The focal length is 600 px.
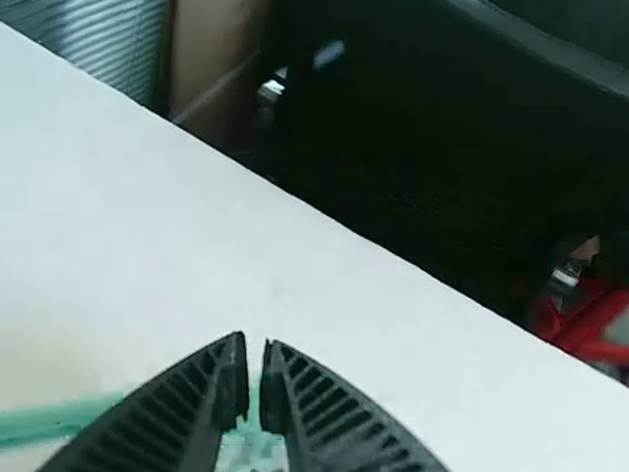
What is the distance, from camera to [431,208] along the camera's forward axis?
2.285 feet

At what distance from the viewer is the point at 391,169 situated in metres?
0.687

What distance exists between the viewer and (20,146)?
466 mm

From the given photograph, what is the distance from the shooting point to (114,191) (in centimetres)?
46.1

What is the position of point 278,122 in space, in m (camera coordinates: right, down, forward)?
(-0.045, -0.142, 0.753)

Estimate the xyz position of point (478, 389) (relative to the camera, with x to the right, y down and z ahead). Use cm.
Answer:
(11.5, 10.8, 42.4)

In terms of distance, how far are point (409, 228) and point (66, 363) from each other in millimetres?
454

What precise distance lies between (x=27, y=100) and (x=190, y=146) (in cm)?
14.3

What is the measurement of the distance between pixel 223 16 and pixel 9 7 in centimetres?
45.4

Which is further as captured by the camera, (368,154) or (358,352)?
(368,154)

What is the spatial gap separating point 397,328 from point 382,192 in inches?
11.61

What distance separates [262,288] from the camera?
0.436 meters

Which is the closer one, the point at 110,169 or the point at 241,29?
the point at 110,169

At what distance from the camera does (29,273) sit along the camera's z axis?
1.279 ft

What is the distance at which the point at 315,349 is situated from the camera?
41.2 cm

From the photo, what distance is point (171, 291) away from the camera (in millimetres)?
412

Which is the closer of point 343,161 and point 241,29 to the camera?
point 343,161

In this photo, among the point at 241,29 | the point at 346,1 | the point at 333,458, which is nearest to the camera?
the point at 333,458

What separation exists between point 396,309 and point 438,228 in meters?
0.275

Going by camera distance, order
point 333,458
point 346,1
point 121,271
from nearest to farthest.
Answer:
point 333,458 → point 121,271 → point 346,1

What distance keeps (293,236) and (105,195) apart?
15.0 cm

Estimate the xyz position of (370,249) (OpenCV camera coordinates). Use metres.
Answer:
(0.045, 0.011, 0.488)

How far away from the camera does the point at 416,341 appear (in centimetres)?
43.8
